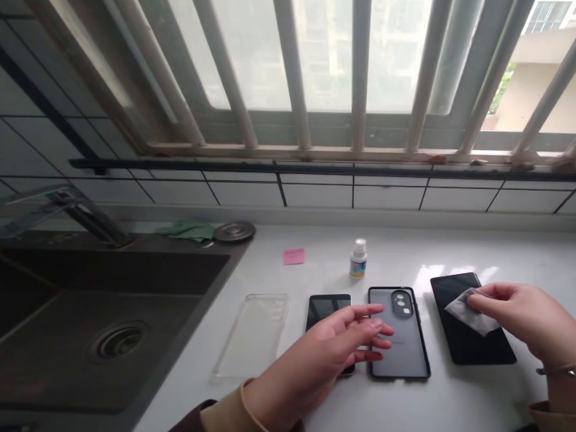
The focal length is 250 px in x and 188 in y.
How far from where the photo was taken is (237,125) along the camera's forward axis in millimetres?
496

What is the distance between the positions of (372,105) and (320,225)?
361mm

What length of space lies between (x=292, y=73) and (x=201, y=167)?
28.2 cm

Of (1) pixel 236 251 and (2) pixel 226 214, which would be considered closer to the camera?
(1) pixel 236 251

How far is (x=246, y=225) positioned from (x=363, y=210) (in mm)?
267

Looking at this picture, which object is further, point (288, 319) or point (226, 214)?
point (226, 214)

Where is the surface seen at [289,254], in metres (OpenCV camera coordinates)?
(0.005, 0.103, 0.520)

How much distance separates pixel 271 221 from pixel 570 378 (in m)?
0.557

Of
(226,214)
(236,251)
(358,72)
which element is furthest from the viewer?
(226,214)

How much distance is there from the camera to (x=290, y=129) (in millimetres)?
484

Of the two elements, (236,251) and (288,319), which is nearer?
(288,319)

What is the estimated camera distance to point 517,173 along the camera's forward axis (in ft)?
1.311

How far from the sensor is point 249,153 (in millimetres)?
530

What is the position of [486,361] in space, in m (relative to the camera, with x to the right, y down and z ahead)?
(0.234, 0.235, 0.244)

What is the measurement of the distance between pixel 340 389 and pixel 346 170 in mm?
455

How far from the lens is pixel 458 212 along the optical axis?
0.498m

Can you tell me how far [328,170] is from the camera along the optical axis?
1.648ft

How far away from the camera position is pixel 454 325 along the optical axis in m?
0.293

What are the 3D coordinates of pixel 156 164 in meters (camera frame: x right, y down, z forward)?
(-0.244, -0.131, 0.592)

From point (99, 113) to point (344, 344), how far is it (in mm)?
599

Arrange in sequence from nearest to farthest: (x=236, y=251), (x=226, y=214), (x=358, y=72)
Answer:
(x=358, y=72) → (x=236, y=251) → (x=226, y=214)

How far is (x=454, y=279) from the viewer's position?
1.132 feet

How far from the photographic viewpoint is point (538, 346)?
195 mm
